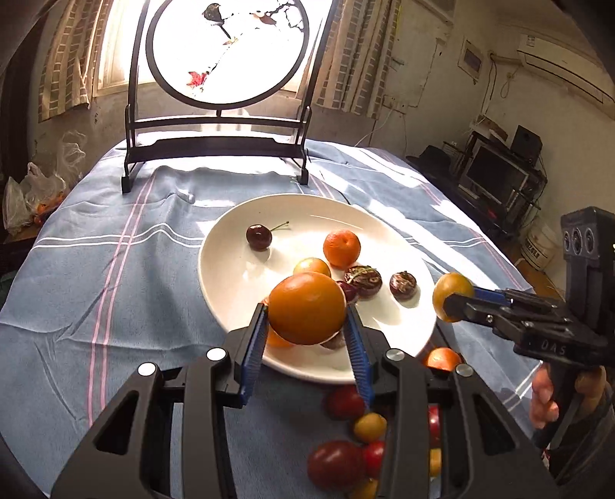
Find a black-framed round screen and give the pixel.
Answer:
(221,50)

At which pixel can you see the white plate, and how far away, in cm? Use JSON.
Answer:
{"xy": [231, 276], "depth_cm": 22.5}

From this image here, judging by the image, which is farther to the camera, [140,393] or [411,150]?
[411,150]

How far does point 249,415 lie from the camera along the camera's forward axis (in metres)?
0.139

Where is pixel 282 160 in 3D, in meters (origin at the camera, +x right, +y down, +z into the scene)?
(-0.054, -0.218, 0.528)

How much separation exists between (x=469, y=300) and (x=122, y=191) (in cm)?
48.6

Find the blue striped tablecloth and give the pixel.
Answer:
[96, 276]

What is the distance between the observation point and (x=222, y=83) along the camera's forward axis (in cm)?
32.5

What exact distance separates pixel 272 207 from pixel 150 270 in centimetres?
17.2

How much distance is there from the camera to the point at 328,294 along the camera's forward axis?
107 mm

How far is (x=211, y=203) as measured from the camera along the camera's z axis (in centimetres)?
33.3

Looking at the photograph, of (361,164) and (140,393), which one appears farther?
(361,164)

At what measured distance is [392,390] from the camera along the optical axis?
2.50 inches

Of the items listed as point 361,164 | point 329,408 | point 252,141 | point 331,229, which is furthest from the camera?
point 361,164

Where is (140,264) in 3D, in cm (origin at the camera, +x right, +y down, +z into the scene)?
(-17.8, 1.3, 21.1)

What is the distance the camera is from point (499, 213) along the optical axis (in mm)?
934

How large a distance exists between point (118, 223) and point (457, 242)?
602 millimetres

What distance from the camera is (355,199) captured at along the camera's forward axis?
44.5cm

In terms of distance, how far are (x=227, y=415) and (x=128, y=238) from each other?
235 mm

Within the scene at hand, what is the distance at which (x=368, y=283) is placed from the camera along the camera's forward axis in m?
0.235
